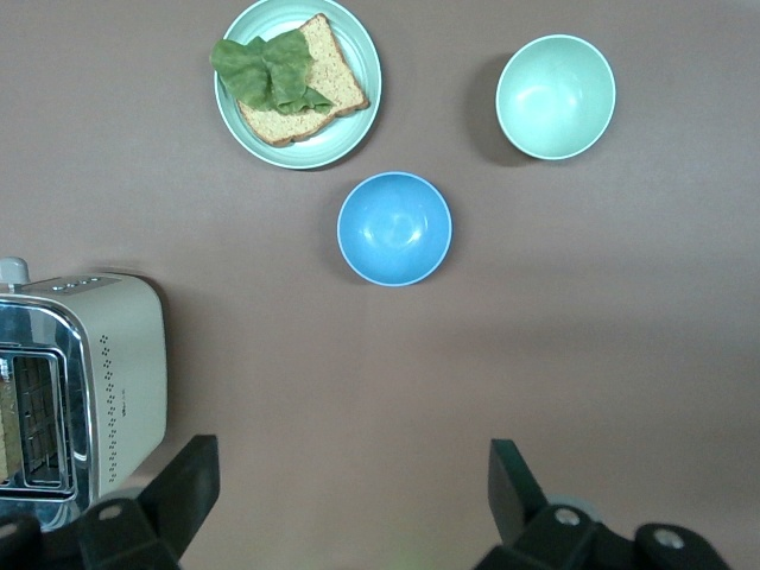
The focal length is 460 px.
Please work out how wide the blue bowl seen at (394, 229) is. 13.8 cm
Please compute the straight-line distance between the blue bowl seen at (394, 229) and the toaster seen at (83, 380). 37.9 cm
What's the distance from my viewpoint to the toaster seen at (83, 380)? 45.1 cm
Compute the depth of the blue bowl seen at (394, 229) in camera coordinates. 59.0 cm
